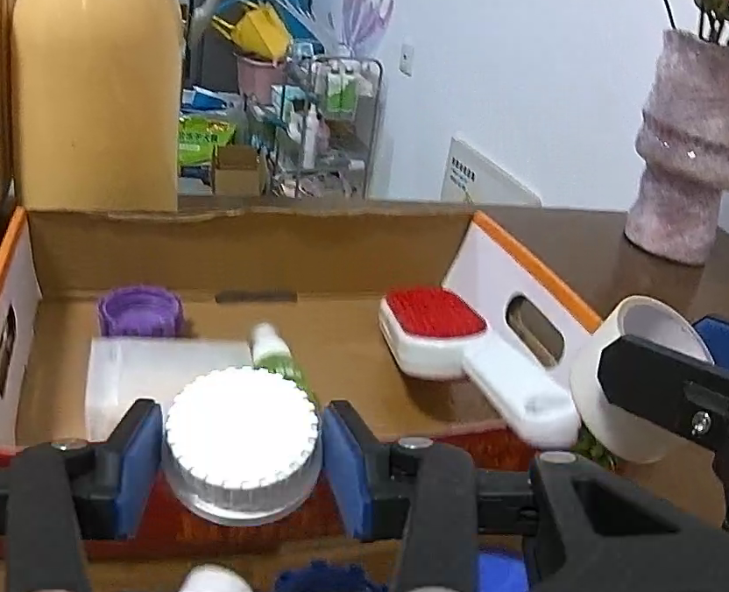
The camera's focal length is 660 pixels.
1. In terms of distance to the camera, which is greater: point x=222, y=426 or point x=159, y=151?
point x=159, y=151
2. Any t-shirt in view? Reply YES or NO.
NO
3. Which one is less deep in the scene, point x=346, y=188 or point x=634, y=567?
point x=634, y=567
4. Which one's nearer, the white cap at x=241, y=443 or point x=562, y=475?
point x=562, y=475
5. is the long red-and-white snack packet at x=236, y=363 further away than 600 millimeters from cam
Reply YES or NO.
long red-and-white snack packet not visible
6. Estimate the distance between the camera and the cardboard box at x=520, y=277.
429 millimeters
